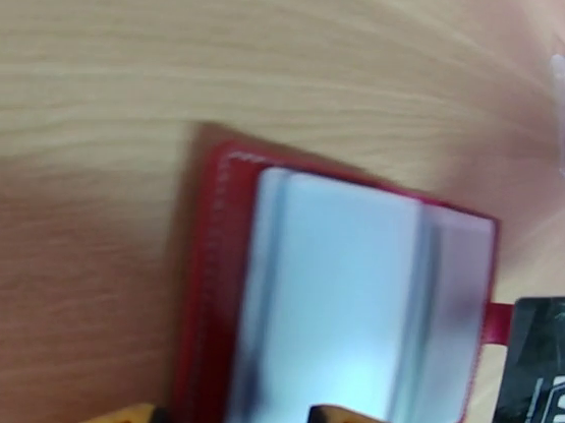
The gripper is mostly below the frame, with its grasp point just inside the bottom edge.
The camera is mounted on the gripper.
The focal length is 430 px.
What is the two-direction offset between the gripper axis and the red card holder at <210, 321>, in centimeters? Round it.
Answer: Left: 1 cm; up: 2 cm
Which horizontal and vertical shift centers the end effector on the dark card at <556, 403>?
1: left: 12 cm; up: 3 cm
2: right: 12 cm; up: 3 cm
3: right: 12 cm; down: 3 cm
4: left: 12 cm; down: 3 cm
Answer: 3
